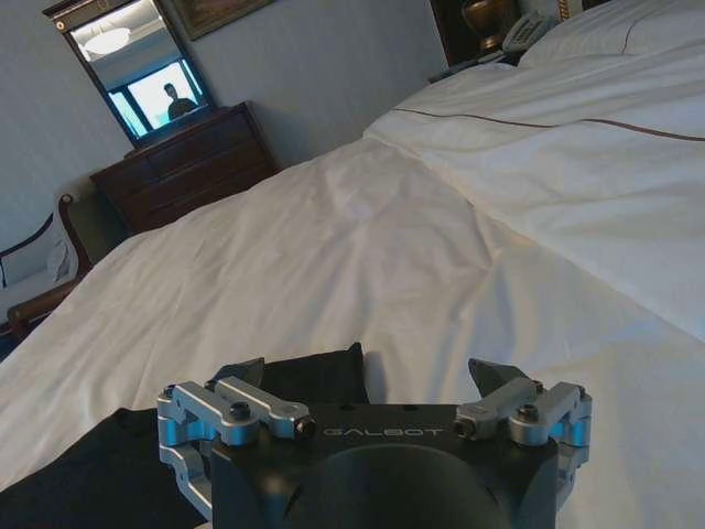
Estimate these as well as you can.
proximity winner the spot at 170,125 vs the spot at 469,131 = The spot at 469,131.
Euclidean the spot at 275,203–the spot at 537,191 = 0.8 meters.
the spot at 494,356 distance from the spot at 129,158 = 3.1 meters.
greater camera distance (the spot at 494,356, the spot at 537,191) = The spot at 537,191.
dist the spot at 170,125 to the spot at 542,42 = 2.7 meters.
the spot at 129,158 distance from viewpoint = 2.9 meters.
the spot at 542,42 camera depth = 1.5 meters.
